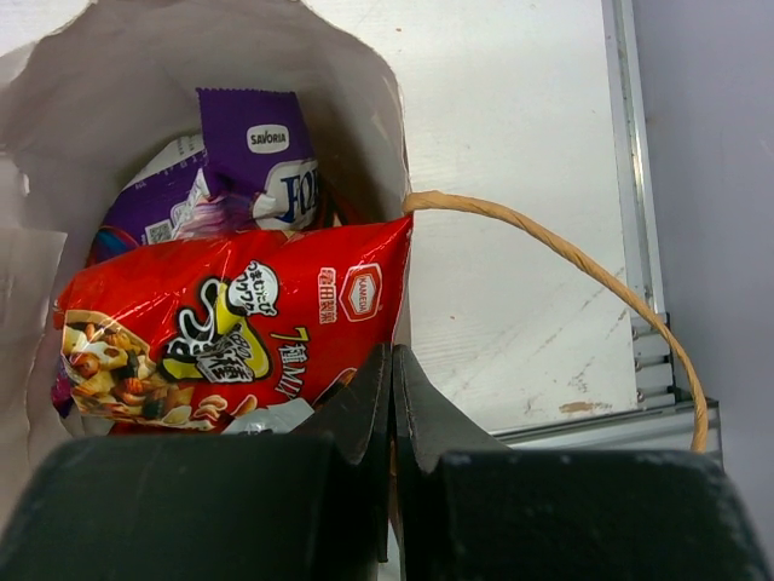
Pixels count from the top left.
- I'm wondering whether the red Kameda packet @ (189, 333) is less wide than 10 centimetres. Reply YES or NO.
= YES
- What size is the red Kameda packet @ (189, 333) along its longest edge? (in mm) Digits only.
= 100
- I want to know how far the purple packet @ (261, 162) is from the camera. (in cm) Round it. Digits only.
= 17
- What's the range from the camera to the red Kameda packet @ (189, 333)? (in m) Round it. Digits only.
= 0.14
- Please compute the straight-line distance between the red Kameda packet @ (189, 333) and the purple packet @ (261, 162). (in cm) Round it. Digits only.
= 7
